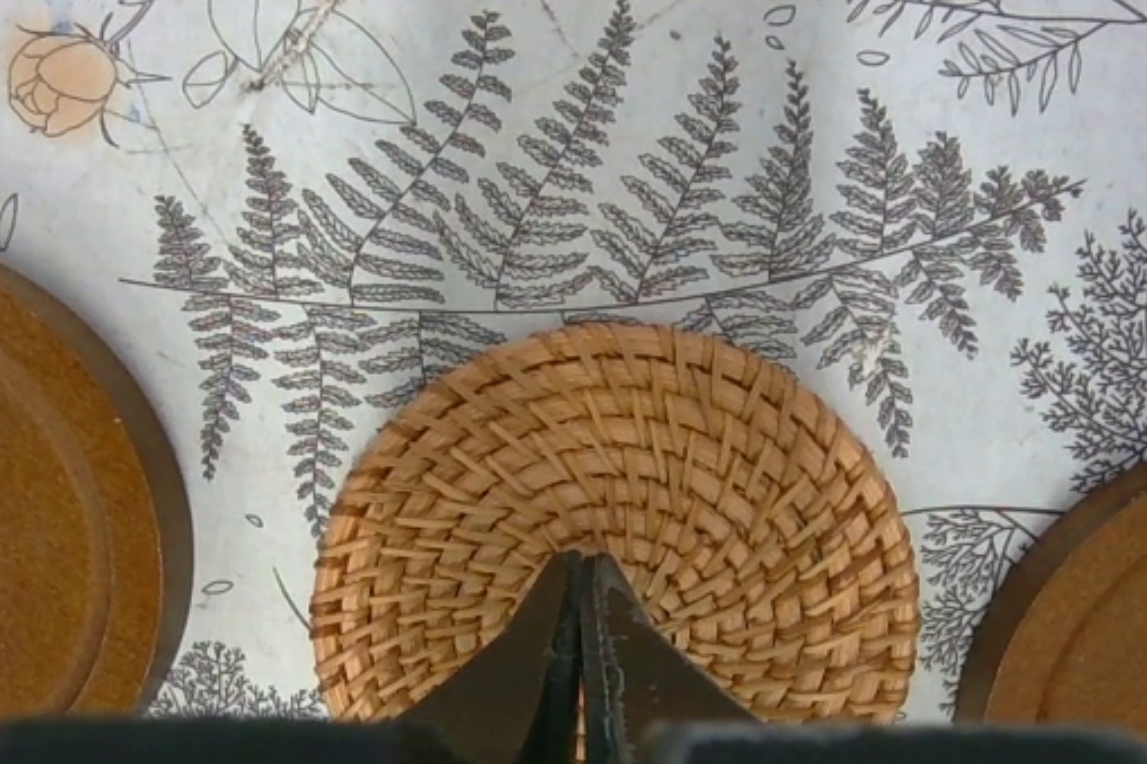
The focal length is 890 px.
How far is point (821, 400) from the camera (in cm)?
14.9
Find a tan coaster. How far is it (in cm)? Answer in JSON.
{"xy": [665, 449], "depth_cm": 14.9}
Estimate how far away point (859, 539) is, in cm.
15.0
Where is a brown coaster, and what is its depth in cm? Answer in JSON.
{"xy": [25, 546], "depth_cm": 15.1}
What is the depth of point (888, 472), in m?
0.155
